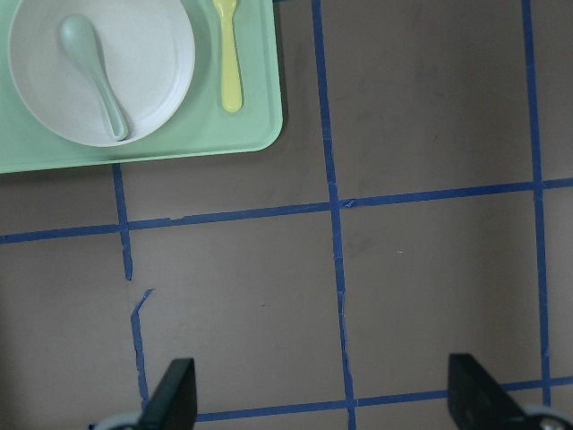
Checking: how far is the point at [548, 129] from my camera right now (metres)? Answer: The distance from the camera to the point at [548, 129] is 0.477 m.
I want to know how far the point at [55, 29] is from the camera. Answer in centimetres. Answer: In camera coordinates, the point at [55, 29] has a depth of 46.3 cm.
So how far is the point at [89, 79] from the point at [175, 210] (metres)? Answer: The point at [175, 210] lies at a distance from the point at [89, 79] of about 0.175 m.
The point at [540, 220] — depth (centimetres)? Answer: The camera sees the point at [540, 220] at a depth of 48.5 cm.
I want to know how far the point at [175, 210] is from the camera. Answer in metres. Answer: The point at [175, 210] sits 0.480 m from the camera.
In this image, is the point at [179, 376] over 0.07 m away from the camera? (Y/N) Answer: Y.
